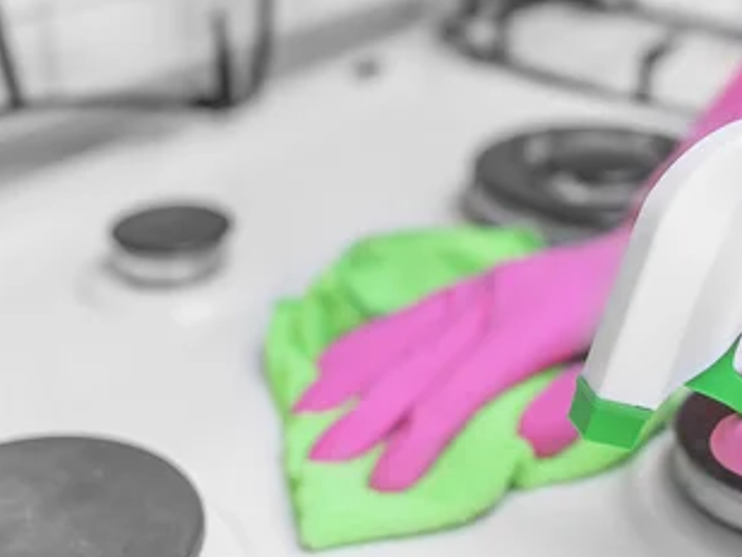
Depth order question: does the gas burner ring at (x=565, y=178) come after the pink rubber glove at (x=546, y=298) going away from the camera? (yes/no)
yes
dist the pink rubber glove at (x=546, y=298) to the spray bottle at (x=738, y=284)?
I'd say 17.4 cm.
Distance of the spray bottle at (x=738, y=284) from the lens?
55.1 cm.
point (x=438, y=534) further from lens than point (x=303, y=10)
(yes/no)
no
